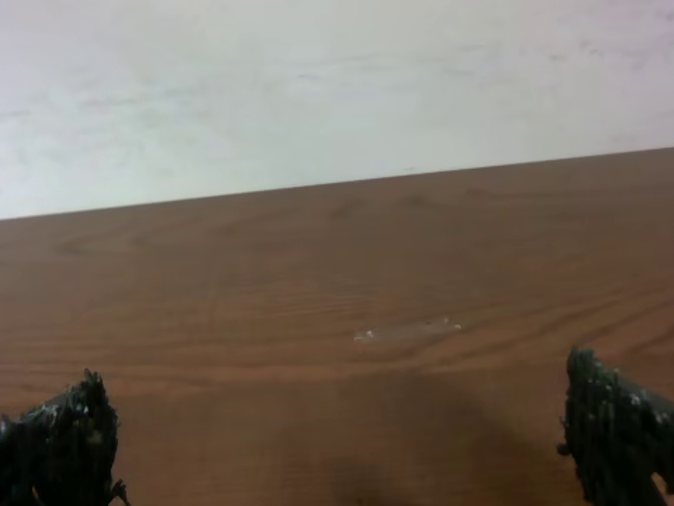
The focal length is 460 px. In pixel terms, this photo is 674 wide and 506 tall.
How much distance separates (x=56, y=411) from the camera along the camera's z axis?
0.079 meters

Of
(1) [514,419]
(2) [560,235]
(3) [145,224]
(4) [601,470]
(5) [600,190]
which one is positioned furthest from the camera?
(3) [145,224]

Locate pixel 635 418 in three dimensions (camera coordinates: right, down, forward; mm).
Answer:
(48, 26, 73)

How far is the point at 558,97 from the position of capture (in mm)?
567

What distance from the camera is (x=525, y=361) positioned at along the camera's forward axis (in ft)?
1.035

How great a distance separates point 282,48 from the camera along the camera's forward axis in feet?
1.724

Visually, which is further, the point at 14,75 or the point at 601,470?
the point at 14,75

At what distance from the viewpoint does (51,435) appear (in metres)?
0.076

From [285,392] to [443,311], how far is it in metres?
0.142

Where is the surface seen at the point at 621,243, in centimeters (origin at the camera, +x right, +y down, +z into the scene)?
(26.4, -0.8, 42.5)

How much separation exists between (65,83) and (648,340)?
0.643m

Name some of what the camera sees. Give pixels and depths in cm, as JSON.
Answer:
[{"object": "pale wall", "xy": [302, 85], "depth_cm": 54.8}, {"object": "faint light scuff", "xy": [409, 333], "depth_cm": 35.2}]

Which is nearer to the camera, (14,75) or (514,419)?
(514,419)

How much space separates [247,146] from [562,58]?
397mm

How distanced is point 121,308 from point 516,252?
37.3 cm

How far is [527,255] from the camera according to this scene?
42.5 cm

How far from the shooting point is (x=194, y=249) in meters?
0.498

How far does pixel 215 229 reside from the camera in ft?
1.759
